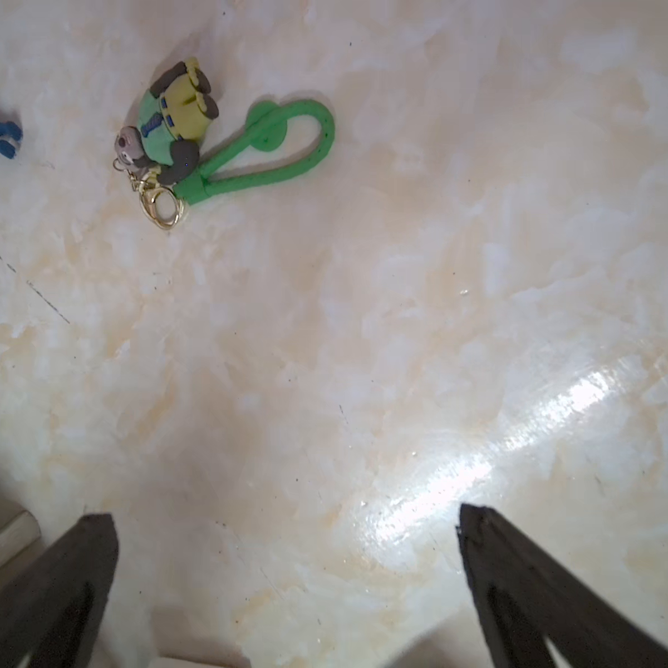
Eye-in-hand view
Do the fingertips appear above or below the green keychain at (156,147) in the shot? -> below
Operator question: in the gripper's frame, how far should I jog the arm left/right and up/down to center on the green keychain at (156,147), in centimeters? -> left: 7.1 centimeters / up: 7.9 centimeters
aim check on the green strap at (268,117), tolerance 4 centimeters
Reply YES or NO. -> NO
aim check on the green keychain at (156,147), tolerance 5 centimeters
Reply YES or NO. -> NO
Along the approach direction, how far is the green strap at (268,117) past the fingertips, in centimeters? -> 15.6 centimeters
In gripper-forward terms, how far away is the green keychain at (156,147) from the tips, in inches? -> 6.2 inches
